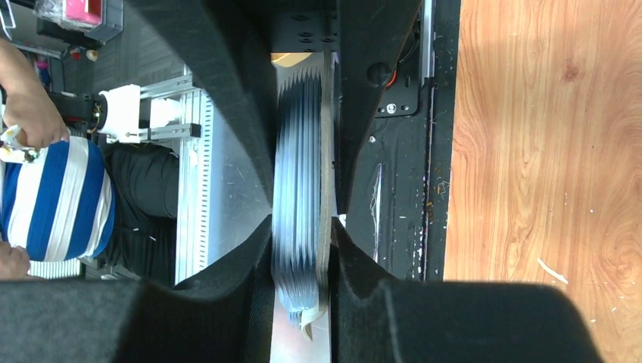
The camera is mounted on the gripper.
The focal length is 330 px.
Find the distance between pixel x=537, y=122 and pixel x=26, y=195. I need it in centimeters. Leave out the unit.
=> 109.8
how far is it pixel x=32, y=178 to pixel x=626, y=129
I need it in centimeters. Leave out the unit.
=> 115.1
When you look at this picture and think about how far things are from the camera, which would you say is nearer, pixel x=626, y=129 or pixel x=32, y=178?
=> pixel x=626, y=129
